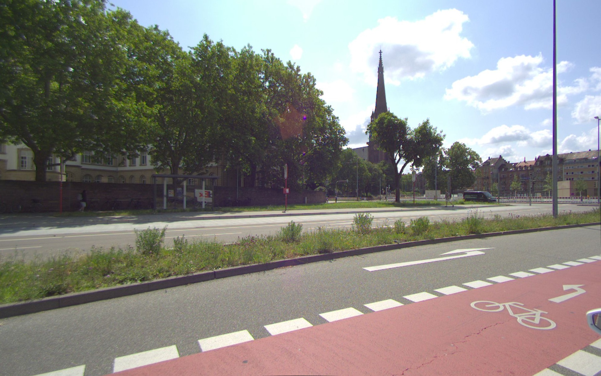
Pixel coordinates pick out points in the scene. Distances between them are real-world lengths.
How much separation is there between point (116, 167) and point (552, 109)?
68324mm

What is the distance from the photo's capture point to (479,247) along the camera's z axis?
810 cm

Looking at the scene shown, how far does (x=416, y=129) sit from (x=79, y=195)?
112 ft

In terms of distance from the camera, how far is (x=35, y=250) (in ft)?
25.1

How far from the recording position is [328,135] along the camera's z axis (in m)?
49.8

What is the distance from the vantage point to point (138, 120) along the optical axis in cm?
2061

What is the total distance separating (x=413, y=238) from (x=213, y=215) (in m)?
13.7

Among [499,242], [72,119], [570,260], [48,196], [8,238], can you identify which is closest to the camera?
[570,260]

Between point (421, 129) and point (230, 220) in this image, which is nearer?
point (230, 220)

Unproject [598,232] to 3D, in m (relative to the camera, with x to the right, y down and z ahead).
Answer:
(11.01, 1.49, 11.45)

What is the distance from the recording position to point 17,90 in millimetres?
18860

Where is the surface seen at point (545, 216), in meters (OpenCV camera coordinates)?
(11.71, 1.19, 14.85)

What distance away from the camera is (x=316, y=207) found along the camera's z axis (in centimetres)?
2574

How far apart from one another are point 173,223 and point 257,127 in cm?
1925

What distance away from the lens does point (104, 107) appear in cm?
2058

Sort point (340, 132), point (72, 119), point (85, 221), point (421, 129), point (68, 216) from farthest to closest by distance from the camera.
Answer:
point (340, 132)
point (421, 129)
point (72, 119)
point (68, 216)
point (85, 221)

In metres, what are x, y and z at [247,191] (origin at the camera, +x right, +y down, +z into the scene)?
(-7.02, 0.14, 38.80)

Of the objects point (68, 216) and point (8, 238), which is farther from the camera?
point (68, 216)

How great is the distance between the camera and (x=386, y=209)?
26211mm

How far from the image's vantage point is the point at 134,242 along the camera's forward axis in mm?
6181

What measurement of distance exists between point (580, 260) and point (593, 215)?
13.0 meters

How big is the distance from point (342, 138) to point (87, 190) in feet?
115

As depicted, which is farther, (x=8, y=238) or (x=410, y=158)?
(x=410, y=158)
